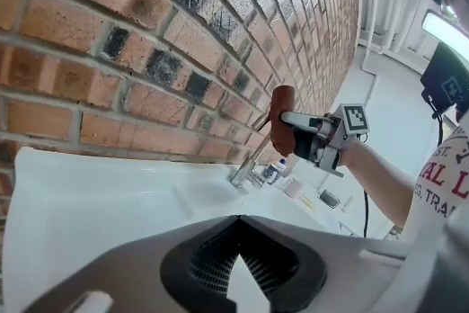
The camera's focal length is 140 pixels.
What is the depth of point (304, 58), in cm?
42.7
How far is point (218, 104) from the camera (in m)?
0.295
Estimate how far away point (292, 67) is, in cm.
40.6
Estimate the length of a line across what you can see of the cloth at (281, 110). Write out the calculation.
True span ~ 15.9 cm
Edges: (281, 85), (283, 156)
Span in pixels = sqrt((283 - 281)**2 + (156 - 85)**2) = 71 px
